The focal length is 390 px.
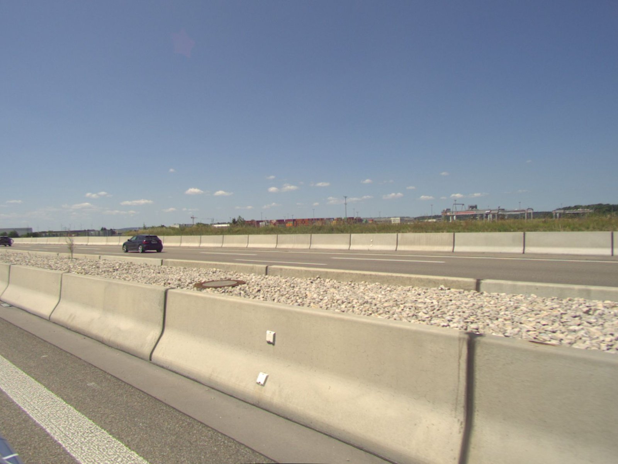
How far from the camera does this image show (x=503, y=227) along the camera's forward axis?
955 inches

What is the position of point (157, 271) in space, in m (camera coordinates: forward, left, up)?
(7.94, 3.21, -0.81)

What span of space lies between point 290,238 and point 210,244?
10323 mm

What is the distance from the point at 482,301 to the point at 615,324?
3.72ft

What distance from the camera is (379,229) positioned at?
97.5ft

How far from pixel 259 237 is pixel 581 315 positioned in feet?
99.8

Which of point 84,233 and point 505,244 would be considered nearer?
point 505,244

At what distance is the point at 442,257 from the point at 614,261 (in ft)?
22.2

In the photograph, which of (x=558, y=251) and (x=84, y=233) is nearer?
(x=558, y=251)

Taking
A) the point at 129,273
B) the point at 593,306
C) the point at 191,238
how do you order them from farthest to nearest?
the point at 191,238 → the point at 129,273 → the point at 593,306

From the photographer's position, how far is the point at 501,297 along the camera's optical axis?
13.8ft

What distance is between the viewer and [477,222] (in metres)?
25.8

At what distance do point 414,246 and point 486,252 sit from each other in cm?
418

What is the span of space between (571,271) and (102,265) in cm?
1400

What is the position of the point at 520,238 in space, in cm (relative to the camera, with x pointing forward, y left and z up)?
(2084, -1101, -32)

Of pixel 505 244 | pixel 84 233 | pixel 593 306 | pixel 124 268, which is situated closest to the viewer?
pixel 593 306

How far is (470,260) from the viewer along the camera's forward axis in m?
18.0

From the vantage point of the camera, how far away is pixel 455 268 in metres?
14.3

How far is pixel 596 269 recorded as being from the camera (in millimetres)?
13753

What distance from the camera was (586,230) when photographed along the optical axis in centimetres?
2163

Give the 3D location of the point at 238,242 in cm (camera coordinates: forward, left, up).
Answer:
(3457, 644, -95)

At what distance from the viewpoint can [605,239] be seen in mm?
18772
